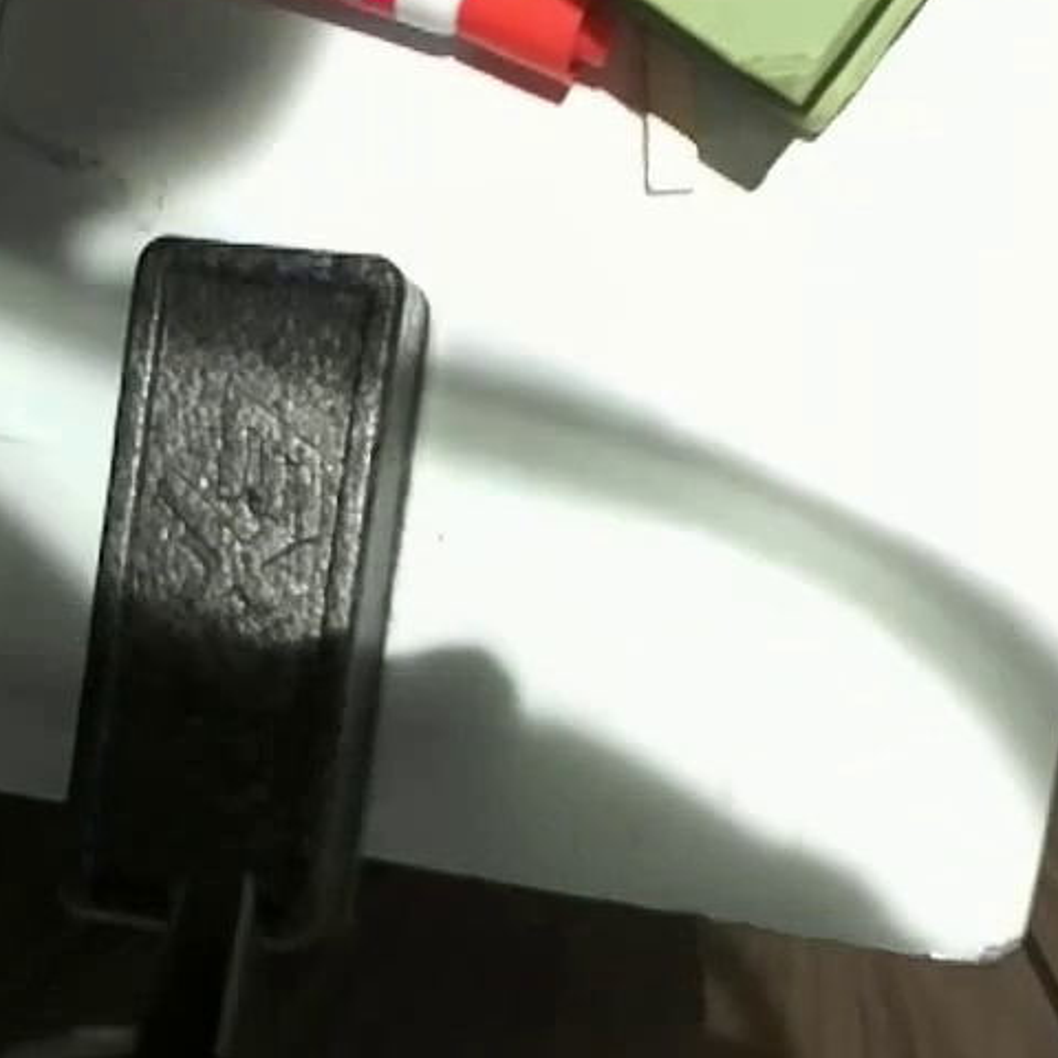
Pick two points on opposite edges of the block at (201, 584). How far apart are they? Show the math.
True size ≈ 5.5 cm
Edges: (98, 571), (387, 608)
Size in the image = √((387 - 98)² + (608 - 571)²) = 291 px
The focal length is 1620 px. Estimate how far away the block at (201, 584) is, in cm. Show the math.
Distance from the camera = focal length · true size / size in the image = 1620 · 5.5 / 291 = 30.6 cm
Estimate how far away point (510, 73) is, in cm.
30.0
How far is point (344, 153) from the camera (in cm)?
30.9
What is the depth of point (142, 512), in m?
0.30
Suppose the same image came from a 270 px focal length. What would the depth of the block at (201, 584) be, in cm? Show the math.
Distance from the camera = focal length · true size / size in the image = 270 · 5.5 / 291 = 5.1 cm
